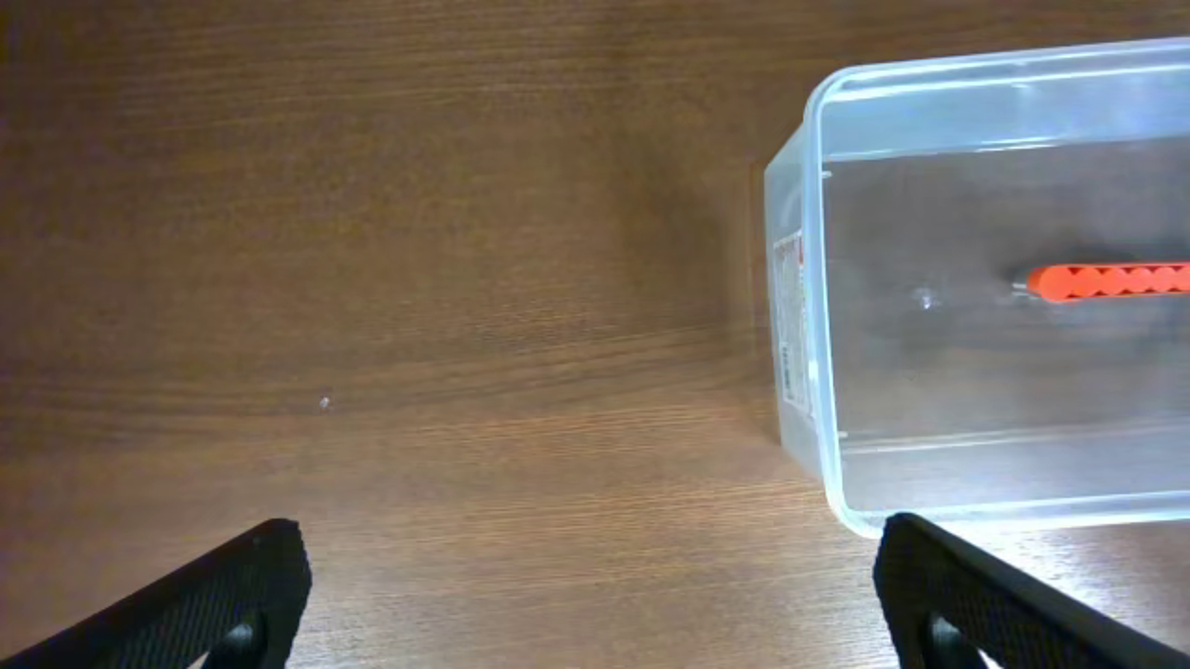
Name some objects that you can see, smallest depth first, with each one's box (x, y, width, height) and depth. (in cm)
- orange plastic tool: [1026, 262, 164, 41], 30.5 cm
- clear plastic bin: [764, 39, 426, 496], 33.0 cm

